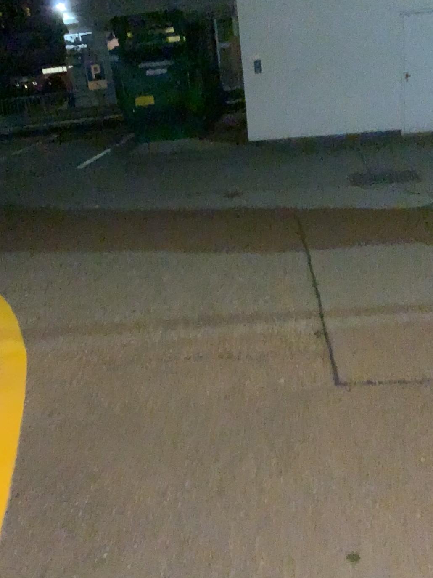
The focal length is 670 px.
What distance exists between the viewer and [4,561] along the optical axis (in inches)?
85.0

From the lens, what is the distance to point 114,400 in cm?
316

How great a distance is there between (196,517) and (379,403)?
1007 mm

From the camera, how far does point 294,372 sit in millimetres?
3233

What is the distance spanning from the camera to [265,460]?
8.29ft

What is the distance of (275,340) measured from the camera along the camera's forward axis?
3641 mm

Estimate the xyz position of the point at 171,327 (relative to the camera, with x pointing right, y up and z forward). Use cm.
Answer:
(-27, -23, 402)

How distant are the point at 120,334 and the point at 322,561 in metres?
2.27

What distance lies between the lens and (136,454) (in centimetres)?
268

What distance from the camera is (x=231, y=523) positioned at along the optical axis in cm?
220

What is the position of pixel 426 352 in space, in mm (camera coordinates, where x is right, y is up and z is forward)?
(1026, -313, 3277)

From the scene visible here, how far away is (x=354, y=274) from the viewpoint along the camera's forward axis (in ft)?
15.4

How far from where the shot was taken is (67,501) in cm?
242

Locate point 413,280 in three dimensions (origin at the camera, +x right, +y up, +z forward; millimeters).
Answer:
(1297, 55, 4412)

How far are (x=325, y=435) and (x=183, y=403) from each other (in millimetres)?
703

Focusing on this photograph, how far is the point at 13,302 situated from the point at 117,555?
3040mm
